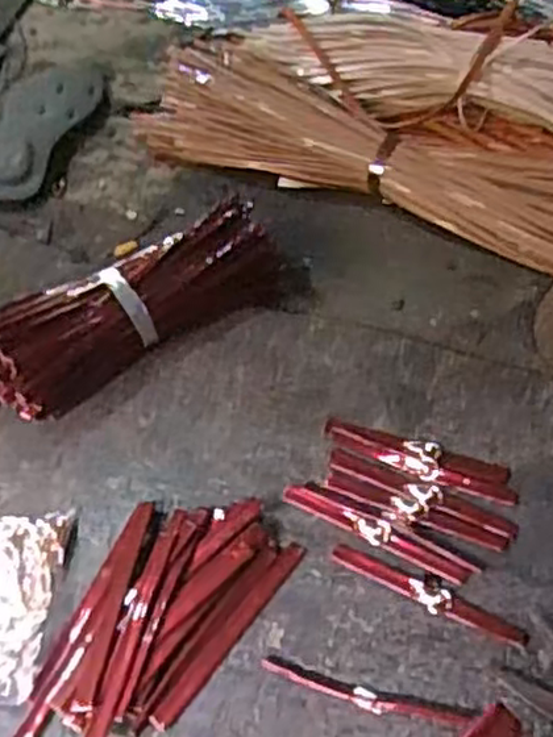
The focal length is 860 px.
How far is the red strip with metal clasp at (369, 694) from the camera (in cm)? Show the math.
Edge pixels: (262, 666), (469, 723)
Real span ~ 13.8 cm
Span in the image = sqrt((469 - 262)**2 + (723 - 666)**2) = 215 px
Depth = focal length * real span / span in the image = 860 * 13.8 / 215 = 55.2 cm
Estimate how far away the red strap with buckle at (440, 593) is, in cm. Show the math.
Edge pixels: (340, 544), (526, 646)
Real span ~ 14.6 cm
Span in the image = sqrt((526 - 340)**2 + (646 - 544)**2) = 212 px
Depth = focal length * real span / span in the image = 860 * 14.6 / 212 = 59.2 cm
